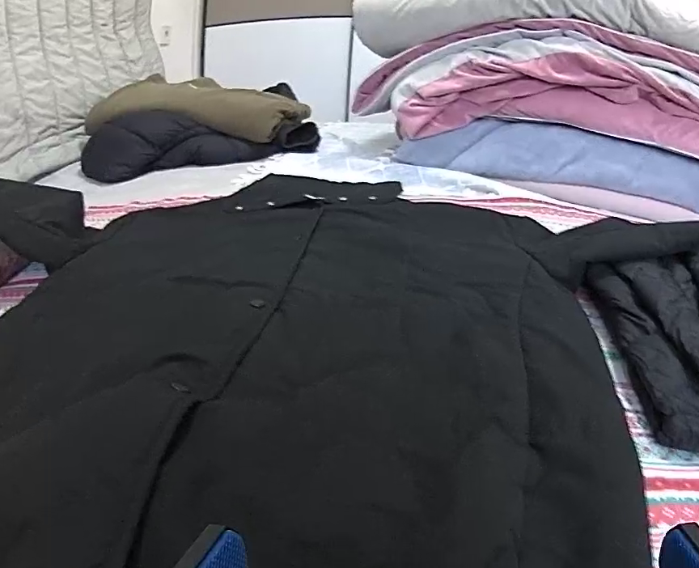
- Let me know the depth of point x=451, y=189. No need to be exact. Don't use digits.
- eighty-four centimetres
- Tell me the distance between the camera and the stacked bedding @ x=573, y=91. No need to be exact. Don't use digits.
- seventy-eight centimetres
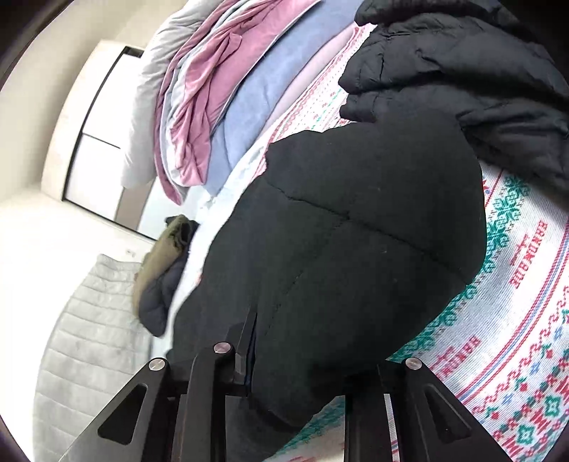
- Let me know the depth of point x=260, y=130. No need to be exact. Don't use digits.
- fifty centimetres
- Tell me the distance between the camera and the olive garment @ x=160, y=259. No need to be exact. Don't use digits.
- seventy-eight centimetres
